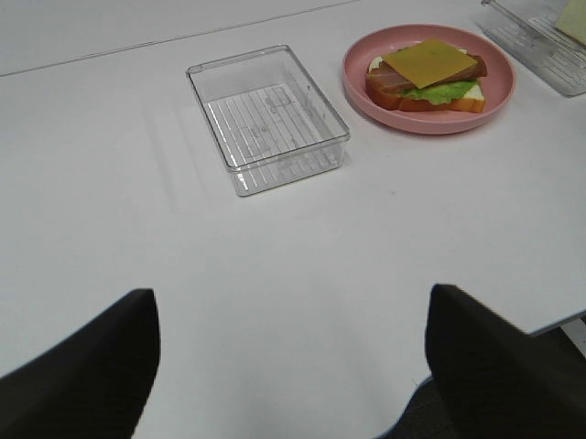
[request] If every pixel's x were replaced by width minus x, which side would the plate at (x=387, y=40) land on, left or right?
[reply] Left.
[request] Should a rope on the sandwich be pulled rightwards to centre it in the frame?
[reply] No.
